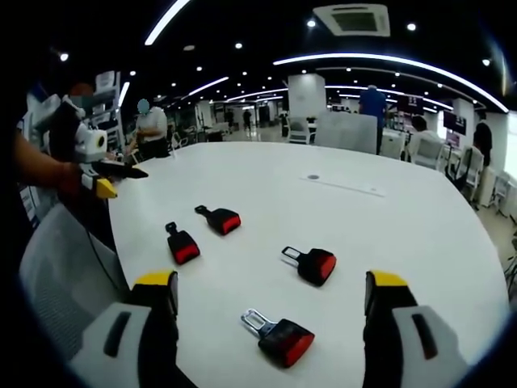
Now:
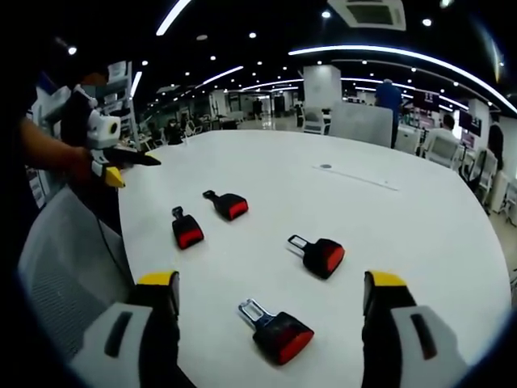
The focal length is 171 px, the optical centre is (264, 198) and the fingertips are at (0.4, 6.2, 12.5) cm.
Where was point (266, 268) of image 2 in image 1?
[262, 280]
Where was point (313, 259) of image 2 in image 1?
[307, 268]
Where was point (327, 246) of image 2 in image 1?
[320, 255]
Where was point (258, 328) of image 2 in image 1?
[262, 336]
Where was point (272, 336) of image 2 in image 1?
[276, 342]
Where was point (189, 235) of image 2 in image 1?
[185, 251]
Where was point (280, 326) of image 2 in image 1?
[283, 332]
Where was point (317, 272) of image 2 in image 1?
[311, 280]
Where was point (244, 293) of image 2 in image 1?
[245, 305]
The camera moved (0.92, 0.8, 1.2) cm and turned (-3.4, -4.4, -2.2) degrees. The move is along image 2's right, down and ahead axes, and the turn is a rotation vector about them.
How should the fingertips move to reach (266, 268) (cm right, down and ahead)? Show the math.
Same point in image 1: (262, 280)
Lens distortion: small
Corrected for the turn = (262, 280) rotated by (3.4, 4.4, 2.2) degrees = (272, 268)
Parallax in x = 272 − 266 = 6 px, too small to triangulate
Depth ≈ 23.0 cm
Right of the camera ≈ 0.3 cm
Down from the camera ≈ 10.1 cm
Offset = (right, down, depth) − fingertips = (0.3, 10.1, 23.0) − (0.4, 6.2, 12.5) = (-0.1, 3.9, 10.5) cm
Between the fingers? no
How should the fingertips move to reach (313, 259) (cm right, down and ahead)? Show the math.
Same point in image 1: (307, 268)
Lens distortion: small
Corrected for the turn = (307, 268) rotated by (3.4, 4.4, 2.2) degrees = (318, 260)
Parallax in x = 318 − 313 = 5 px, too small to triangulate
Depth ≈ 21.0 cm
Right of the camera ≈ 6.5 cm
Down from the camera ≈ 8.2 cm
Offset = (right, down, depth) − fingertips = (6.5, 8.2, 21.0) − (0.4, 6.2, 12.5) = (6.1, 2.0, 8.5) cm
Between the fingers? no
